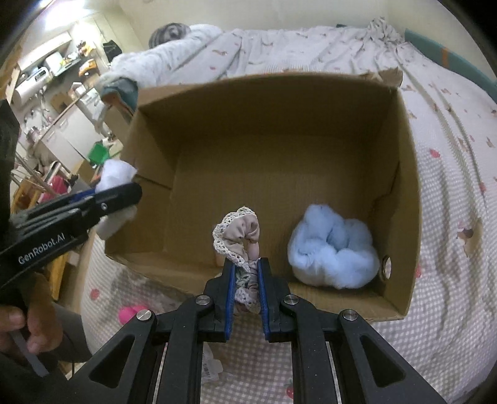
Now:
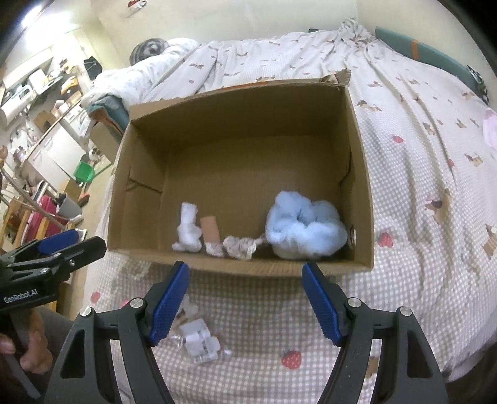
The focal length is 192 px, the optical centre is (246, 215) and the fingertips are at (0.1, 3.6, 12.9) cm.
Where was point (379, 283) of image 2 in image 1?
[402, 320]
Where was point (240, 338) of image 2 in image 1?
[245, 362]
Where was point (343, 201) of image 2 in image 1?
[377, 223]
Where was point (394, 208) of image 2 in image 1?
[426, 232]
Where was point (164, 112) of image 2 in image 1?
[178, 97]
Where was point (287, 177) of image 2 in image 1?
[315, 187]
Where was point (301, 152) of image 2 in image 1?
[333, 158]
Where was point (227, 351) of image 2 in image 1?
[229, 374]
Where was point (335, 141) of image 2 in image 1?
[375, 150]
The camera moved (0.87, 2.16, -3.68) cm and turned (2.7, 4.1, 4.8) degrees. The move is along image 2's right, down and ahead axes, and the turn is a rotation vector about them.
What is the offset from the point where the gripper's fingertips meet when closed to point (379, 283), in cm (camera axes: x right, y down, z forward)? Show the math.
Same point in image 1: (402, 320)
Lens distortion: too large to triangulate
Depth by eye ≈ 16.1 cm
Right of the camera ≈ 14.3 cm
Down from the camera ≈ 7.4 cm
Offset = (right, down, depth) - fingertips = (14.3, 7.4, 16.1) - (0.1, 3.6, 12.9) = (14.2, 3.8, 3.2) cm
Between the fingers? no
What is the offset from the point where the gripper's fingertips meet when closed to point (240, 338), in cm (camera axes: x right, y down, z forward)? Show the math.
Same point in image 1: (245, 362)
Lens distortion: too large to triangulate
Depth by eye ≈ 18.6 cm
Right of the camera ≈ -0.8 cm
Down from the camera ≈ 14.0 cm
Offset = (right, down, depth) - fingertips = (-0.8, 14.0, 18.6) - (0.1, 3.6, 12.9) = (-0.9, 10.4, 5.7) cm
Between the fingers? no
